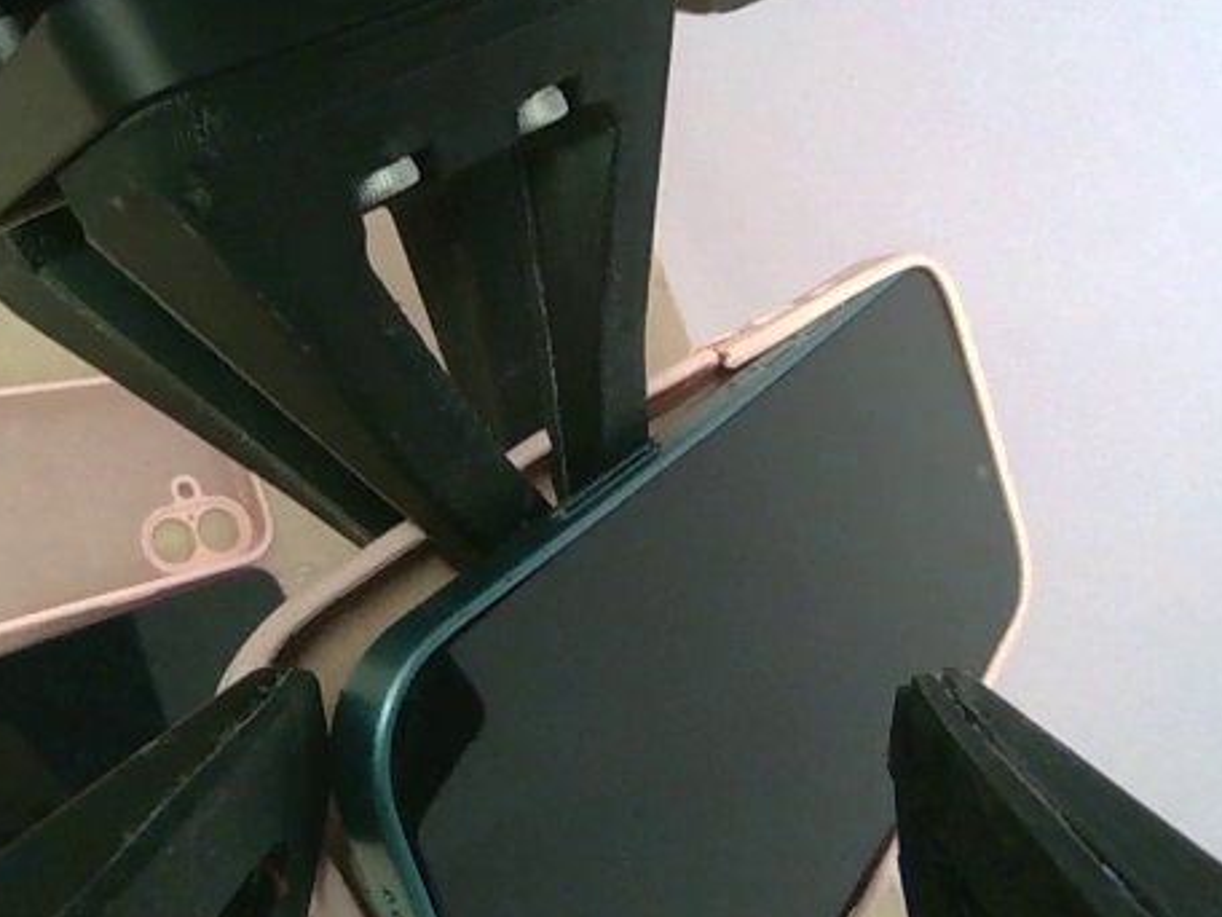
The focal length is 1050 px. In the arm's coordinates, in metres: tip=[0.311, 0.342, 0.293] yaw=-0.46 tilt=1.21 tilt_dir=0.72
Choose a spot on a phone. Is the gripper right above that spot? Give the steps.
Phone: pixel (609, 757)
Spot straight below the gripper: (536, 744)
Offset right in the image ≈ 0.012 m
Offset up in the image ≈ 0.000 m
Image right, in the arm's axes = (cos(yaw), sin(yaw)) = (cos(-0.46), sin(-0.46)) = (0.896, -0.444)
Image up, in the arm's axes = (-sin(yaw), cos(yaw)) = (0.444, 0.896)
Move = offset right × image right + offset up × image up = 0.012 × (0.896, -0.444) + 0.000 × (0.444, 0.896) = (0.011, -0.005) m
Target = tip + move = (0.311, 0.342) + (0.011, -0.005) = (0.322, 0.337) m
Length of the move = √(0.011² + (-0.005)²) = 0.012 m
Lined up (within 0.02 m)? 0.012 < 0.02, so yes
